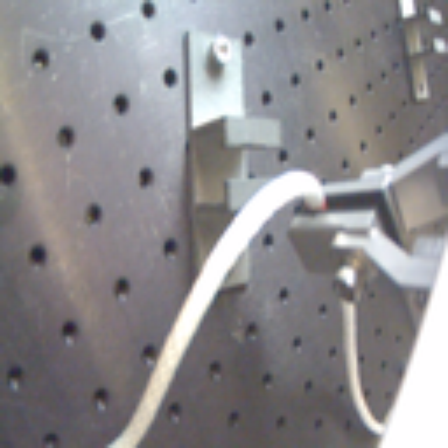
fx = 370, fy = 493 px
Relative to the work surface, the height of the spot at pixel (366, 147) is 0.0cm.
